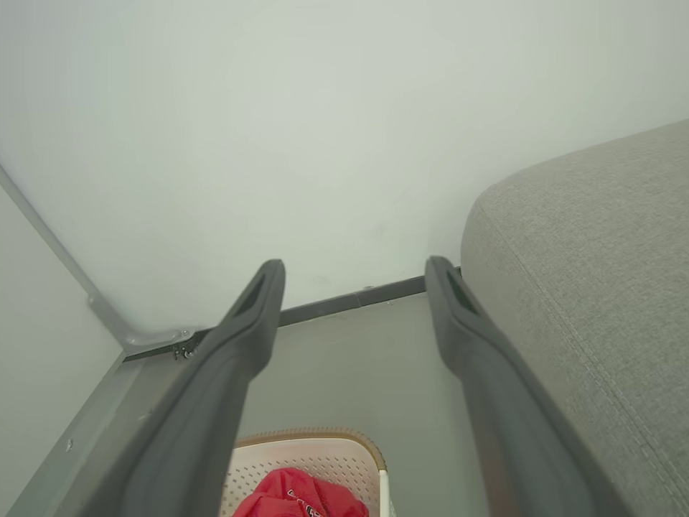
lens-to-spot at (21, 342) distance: 731 mm
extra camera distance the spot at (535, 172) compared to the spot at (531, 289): 127 mm
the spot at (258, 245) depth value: 853 mm
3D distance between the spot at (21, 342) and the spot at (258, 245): 542 mm
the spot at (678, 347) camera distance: 209 mm
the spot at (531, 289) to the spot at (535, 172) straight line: 198 mm
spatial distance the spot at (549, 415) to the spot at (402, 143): 699 mm
